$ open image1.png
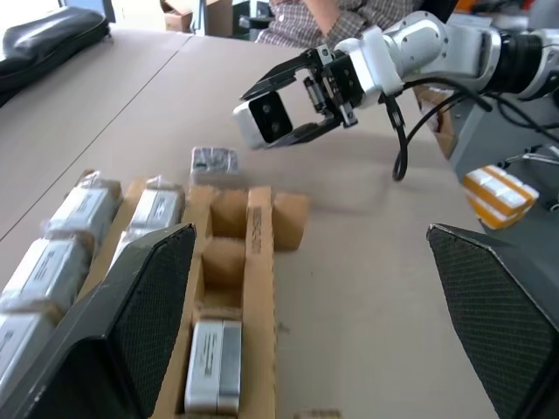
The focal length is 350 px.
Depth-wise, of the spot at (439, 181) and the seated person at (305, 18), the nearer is the spot at (439, 181).
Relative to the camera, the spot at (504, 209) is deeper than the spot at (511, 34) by 111 centimetres.
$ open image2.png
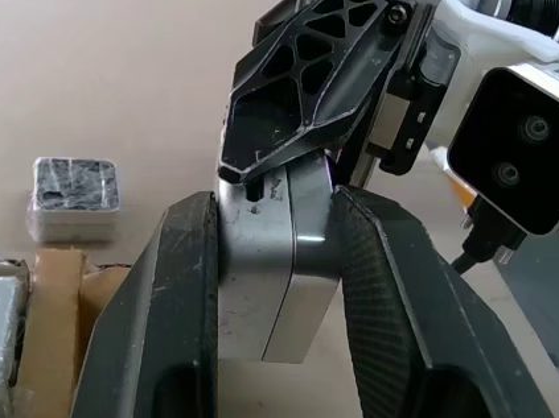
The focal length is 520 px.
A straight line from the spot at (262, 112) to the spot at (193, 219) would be 3 centimetres long.
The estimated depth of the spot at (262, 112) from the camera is 10 centimetres.
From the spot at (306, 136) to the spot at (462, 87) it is 9 centimetres.
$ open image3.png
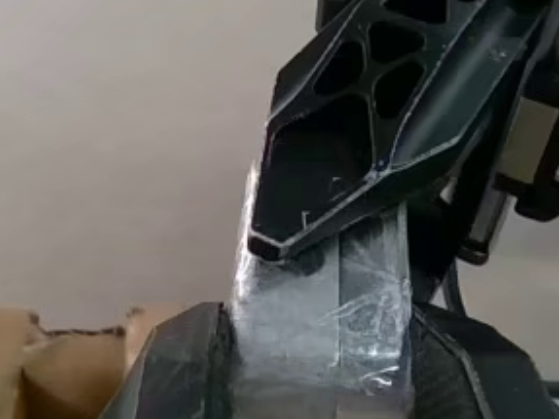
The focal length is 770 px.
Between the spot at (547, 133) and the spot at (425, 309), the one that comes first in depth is the spot at (425, 309).
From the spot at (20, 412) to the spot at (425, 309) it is 13 centimetres.
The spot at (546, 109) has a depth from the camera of 15 centimetres.
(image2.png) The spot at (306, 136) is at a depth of 10 centimetres.
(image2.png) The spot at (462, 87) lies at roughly 17 centimetres from the camera.
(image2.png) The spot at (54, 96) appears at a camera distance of 34 centimetres.
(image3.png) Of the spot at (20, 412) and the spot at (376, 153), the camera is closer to the spot at (376, 153).
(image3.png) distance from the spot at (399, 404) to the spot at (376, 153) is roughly 3 centimetres
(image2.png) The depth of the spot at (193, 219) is 9 centimetres.
